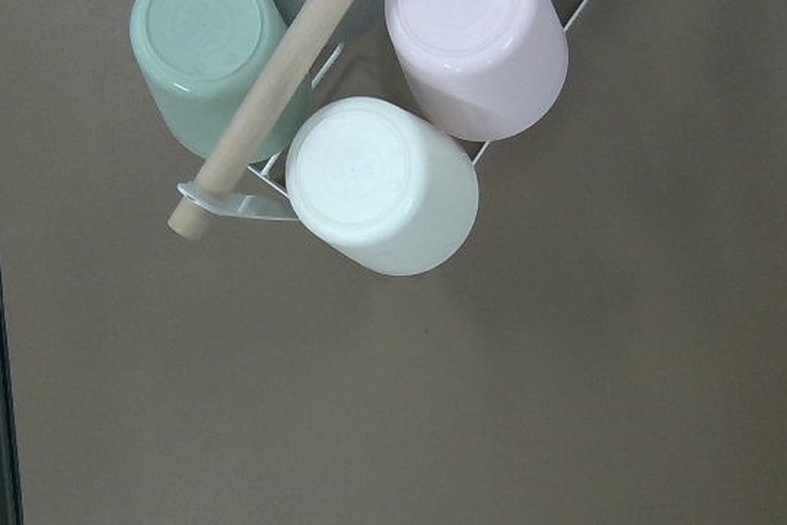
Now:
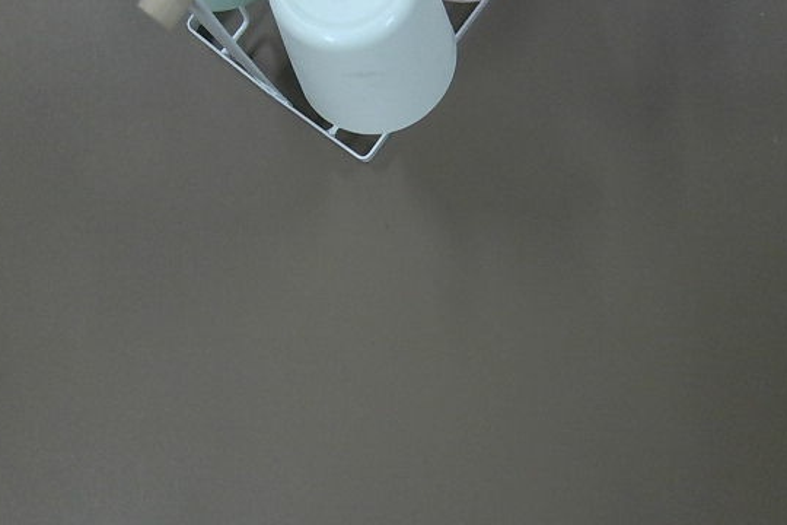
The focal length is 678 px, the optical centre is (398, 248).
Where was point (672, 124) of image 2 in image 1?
[710, 219]
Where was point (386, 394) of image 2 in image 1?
[434, 493]
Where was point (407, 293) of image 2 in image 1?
[449, 396]
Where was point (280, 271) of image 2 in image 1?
[327, 378]
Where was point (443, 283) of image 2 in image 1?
[484, 385]
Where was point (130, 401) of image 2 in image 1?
[196, 502]
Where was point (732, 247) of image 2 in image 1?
[778, 341]
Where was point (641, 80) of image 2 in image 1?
[676, 176]
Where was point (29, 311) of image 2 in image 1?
[102, 420]
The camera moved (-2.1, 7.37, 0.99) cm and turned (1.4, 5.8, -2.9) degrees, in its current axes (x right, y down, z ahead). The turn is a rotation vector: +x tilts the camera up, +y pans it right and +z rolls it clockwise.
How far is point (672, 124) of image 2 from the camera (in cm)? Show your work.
Same point in image 1: (710, 219)
Lens distortion: small
With the camera's turn undone = (710, 219) rotated by (-1.4, -5.8, 2.9) degrees = (631, 250)
Shift in y = 250 − 124 = 126 px
Pixels from centre = 250 − 248 = 2 px
Depth = (focal length × move down − pixels from centre × move ahead) / shift = (678 × 7.37 − 2 × 0.99) / 126 = (4996.86 − 1.98) / 126 = 4994.88 / 126 = 39.6 cm
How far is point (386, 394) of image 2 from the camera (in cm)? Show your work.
Same point in image 1: (434, 493)
Lens distortion: small
With the camera's turn undone = (434, 493) rotated by (-1.4, -5.8, 2.9) degrees = (352, 512)
Shift in y = 512 − 394 = 118 px
Pixels from centre = 512 − 248 = 264 px
Depth = (focal length × move down − pixels from centre × move ahead) / shift = (678 × 7.37 − 264 × 0.99) / 118 = (4996.86 − 261.36) / 118 = 4735.5 / 118 = 40.1 cm
